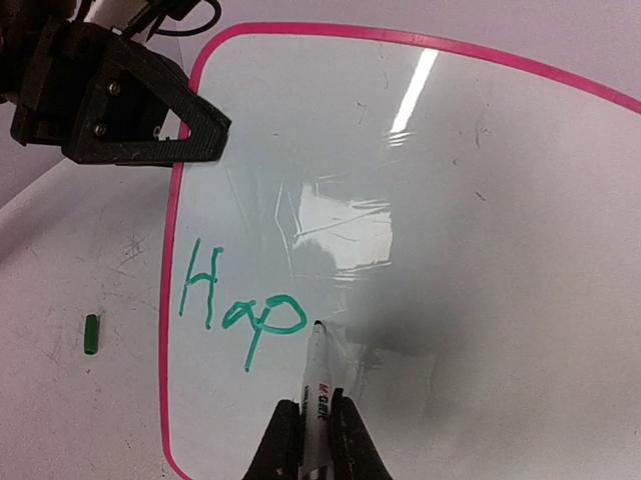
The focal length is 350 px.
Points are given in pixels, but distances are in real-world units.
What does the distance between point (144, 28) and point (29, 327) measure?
1.129ft

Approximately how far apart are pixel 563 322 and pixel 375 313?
0.277ft

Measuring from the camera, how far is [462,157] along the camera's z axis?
122mm

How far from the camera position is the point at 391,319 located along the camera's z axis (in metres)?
0.14

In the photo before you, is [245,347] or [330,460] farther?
[245,347]

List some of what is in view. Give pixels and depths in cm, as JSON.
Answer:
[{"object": "board", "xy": [471, 200], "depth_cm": 12.3}, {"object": "white marker", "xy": [314, 385], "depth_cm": 9.7}]

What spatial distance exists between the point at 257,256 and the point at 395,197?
0.210 feet

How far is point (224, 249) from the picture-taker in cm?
15.5

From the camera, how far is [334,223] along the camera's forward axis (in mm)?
140

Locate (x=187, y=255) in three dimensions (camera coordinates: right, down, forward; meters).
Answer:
(-0.061, 0.007, 0.161)

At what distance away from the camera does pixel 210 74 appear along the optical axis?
14.4 centimetres

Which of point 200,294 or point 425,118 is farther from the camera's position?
point 200,294

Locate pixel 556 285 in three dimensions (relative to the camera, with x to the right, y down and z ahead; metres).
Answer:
(0.101, 0.018, 0.118)

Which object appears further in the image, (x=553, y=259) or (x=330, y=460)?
(x=553, y=259)

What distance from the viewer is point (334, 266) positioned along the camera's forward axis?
0.14 metres

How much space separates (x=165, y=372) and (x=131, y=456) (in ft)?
0.41

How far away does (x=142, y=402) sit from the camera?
0.25 metres

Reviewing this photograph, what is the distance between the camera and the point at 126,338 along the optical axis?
0.29 metres
